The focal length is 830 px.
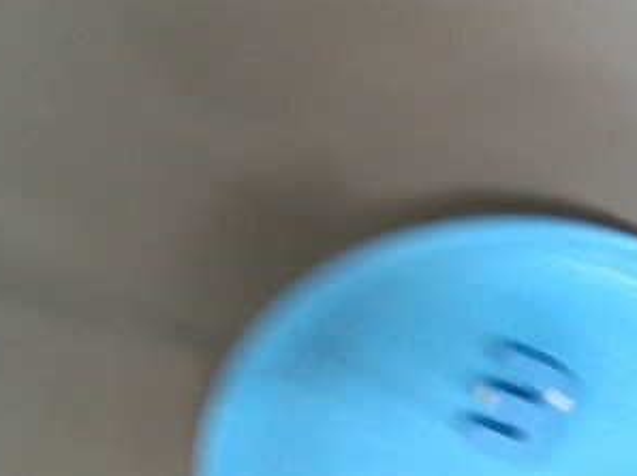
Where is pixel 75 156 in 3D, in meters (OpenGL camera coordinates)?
(-0.070, 0.023, -0.260)

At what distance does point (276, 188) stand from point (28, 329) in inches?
3.89

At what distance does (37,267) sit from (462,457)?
14.6cm

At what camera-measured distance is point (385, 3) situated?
22.5 cm

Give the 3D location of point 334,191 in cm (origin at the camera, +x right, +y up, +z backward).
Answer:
(0.5, 1.3, -24.4)

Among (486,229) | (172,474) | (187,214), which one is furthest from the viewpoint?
(172,474)

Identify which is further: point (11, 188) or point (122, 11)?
point (11, 188)

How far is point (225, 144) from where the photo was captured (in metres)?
0.248

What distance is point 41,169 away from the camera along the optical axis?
26.4cm

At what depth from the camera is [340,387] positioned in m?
0.255

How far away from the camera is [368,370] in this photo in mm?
252

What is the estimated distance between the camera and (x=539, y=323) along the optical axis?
235 millimetres

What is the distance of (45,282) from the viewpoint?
0.276m

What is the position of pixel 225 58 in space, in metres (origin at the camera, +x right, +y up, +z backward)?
(-0.025, 0.049, -0.240)

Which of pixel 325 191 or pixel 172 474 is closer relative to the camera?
pixel 325 191

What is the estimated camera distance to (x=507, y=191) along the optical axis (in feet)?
0.759

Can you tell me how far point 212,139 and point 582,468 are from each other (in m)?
0.151

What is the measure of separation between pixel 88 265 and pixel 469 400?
0.125 m

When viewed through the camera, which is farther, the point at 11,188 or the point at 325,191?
the point at 11,188

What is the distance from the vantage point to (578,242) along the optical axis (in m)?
0.213

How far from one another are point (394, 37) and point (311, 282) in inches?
2.76

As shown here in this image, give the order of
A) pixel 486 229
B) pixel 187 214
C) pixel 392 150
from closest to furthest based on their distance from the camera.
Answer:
1. pixel 486 229
2. pixel 392 150
3. pixel 187 214
